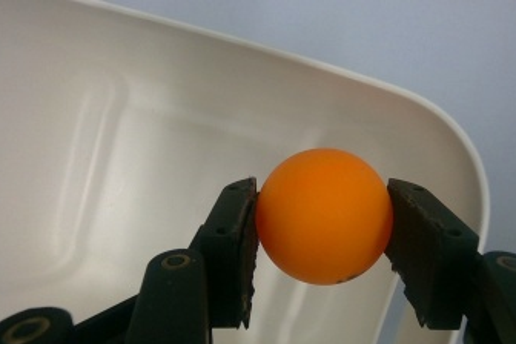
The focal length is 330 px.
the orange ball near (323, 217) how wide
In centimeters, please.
Width-wise, the orange ball near (323, 217) comes in at 3.6 cm.
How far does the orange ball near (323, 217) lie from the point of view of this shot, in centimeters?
The camera sees the orange ball near (323, 217) at a depth of 7.9 cm.
